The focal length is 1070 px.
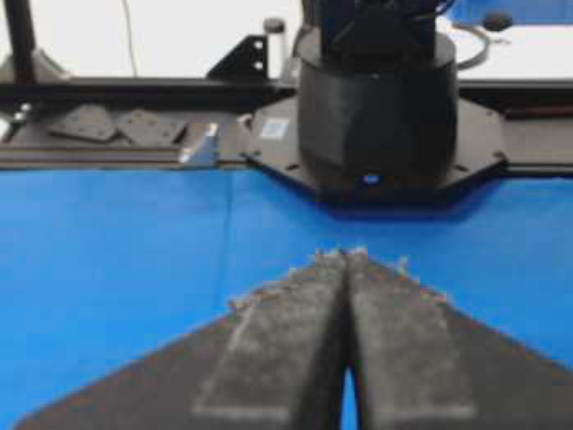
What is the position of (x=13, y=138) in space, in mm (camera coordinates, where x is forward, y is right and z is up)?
(895, -223, 62)

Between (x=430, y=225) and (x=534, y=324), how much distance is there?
131mm

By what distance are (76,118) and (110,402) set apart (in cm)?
85.1

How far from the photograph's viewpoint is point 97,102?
975 mm

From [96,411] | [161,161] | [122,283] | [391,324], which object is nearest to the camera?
[96,411]

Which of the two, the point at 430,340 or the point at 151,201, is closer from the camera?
the point at 430,340

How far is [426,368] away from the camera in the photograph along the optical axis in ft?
0.331

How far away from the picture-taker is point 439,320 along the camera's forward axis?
117 millimetres

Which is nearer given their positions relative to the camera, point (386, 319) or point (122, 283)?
point (386, 319)

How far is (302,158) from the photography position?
804 millimetres

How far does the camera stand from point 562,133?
875 mm

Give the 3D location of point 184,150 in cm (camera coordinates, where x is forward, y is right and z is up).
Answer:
(86.4, -8.1, 5.2)

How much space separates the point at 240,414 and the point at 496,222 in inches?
26.53

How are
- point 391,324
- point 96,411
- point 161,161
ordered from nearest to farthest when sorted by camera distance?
point 96,411
point 391,324
point 161,161

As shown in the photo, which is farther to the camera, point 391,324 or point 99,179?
point 99,179

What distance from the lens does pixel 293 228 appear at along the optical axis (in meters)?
0.745

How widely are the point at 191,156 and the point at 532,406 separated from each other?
0.749 meters

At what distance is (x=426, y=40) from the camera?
2.465ft

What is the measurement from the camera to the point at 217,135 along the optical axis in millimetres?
864

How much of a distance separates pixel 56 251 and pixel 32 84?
304mm

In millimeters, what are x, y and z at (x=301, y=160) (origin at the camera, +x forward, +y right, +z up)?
(805, 11, 41)

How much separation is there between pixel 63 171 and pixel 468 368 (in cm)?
75.5

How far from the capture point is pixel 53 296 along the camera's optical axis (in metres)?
0.680
